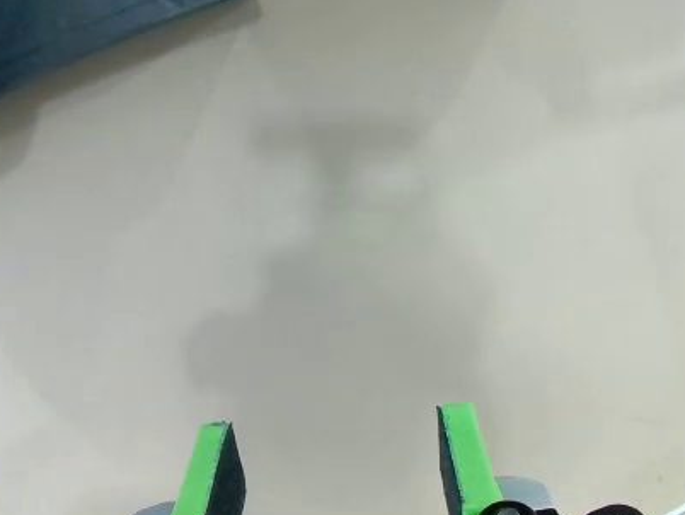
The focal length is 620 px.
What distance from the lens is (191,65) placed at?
294 millimetres

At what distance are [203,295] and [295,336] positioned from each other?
5.1 centimetres

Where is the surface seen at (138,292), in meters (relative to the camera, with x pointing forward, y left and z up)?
(0.305, 0.104, -0.018)

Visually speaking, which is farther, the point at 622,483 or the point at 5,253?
the point at 622,483

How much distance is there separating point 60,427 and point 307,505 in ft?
0.475

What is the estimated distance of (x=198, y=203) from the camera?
30.2 centimetres

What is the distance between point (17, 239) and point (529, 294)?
0.273 meters

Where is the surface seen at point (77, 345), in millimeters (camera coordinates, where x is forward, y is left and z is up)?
(307, 141, -46)

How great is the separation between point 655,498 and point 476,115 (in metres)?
0.255

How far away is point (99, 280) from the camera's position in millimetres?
304

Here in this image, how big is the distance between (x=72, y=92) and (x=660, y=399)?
1.206ft

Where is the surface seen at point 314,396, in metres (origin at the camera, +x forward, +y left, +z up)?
(0.314, 0.014, -0.072)

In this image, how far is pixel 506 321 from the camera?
1.028ft

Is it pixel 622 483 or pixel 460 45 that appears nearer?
pixel 460 45

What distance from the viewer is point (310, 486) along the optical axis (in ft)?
1.046

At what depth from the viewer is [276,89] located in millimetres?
297

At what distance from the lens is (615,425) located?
322mm

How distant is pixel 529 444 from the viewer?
321mm

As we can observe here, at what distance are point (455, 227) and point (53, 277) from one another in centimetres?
21.1

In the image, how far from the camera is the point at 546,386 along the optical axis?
318 mm
